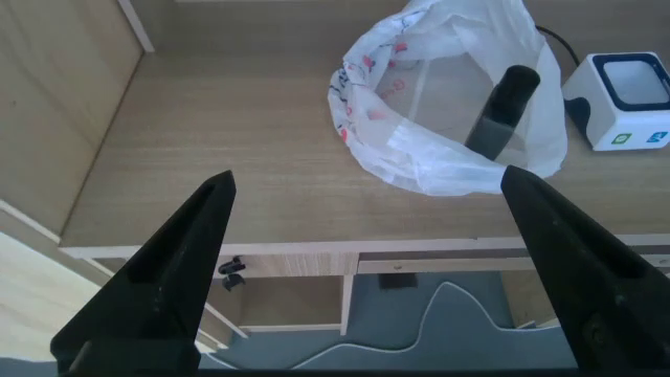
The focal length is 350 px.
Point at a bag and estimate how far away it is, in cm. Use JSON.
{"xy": [426, 64], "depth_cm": 51.2}
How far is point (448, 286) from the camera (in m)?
1.072
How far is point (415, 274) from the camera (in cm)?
108.6
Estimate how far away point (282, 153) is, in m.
0.423
